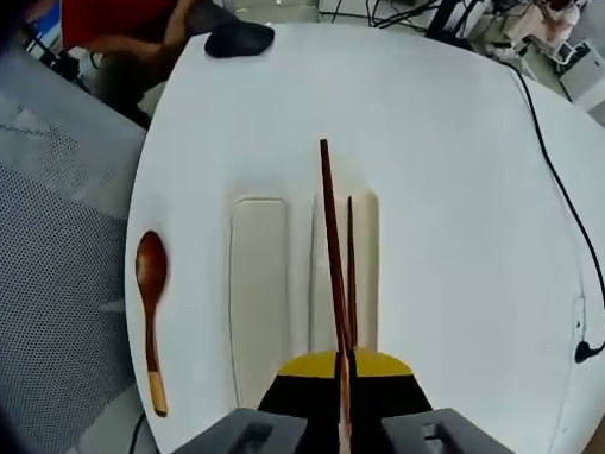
Operator: Along the viewing direction, how far away is the counter at (458,199)? Answer in a sentence.
Robot: It's about 8.9 inches away.
Operator: The spoon at (151,317) is how far from the camera? Tell me briefly.
Robot: Somewhere near 7.8 inches.
Operator: Work out how far the cutlery case at (258,294) is from the camera's viewpoint. Tell me briefly.
Robot: Around 8.2 inches.
